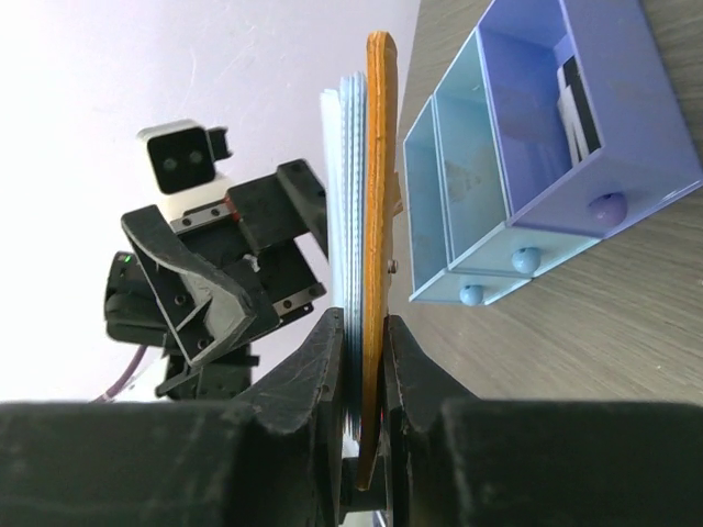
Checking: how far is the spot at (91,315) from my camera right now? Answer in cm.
74.6 cm.

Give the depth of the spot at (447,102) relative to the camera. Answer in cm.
40.2 cm.

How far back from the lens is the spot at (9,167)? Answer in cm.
66.5 cm.

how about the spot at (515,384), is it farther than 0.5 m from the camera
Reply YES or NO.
NO.

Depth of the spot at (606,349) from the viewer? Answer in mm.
291 mm.

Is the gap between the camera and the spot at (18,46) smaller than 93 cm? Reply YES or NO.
YES.

